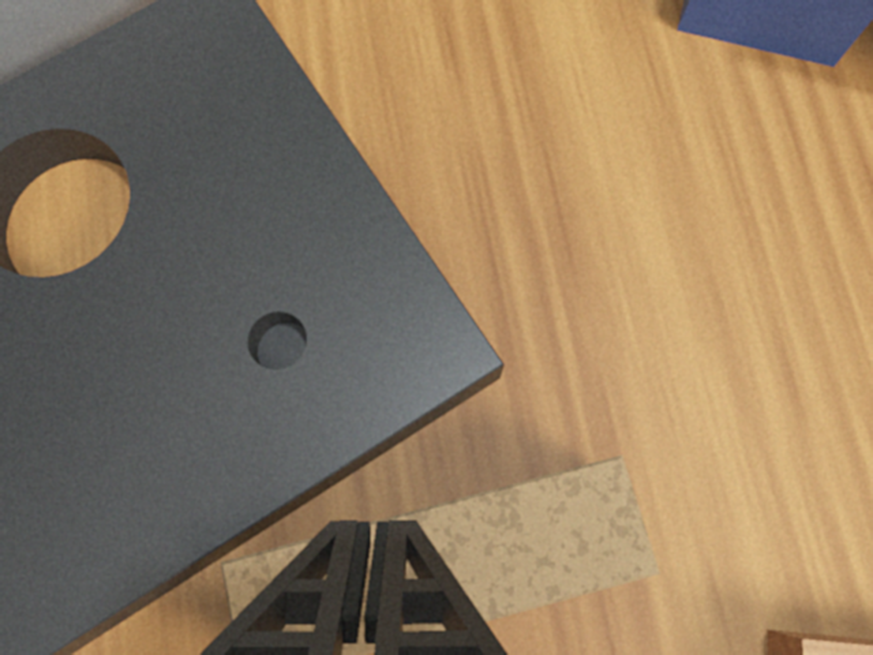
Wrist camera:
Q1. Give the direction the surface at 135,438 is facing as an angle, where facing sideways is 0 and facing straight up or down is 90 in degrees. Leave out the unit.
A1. 90

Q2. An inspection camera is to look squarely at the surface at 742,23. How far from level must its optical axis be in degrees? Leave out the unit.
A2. 0

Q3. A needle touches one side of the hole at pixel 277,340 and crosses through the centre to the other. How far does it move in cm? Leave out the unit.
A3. 1.6

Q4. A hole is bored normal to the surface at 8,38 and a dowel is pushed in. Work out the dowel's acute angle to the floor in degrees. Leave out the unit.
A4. 0

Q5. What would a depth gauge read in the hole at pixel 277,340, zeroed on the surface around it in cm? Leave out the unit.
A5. 1.2

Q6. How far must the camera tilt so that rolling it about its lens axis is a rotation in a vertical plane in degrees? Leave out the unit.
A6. 75

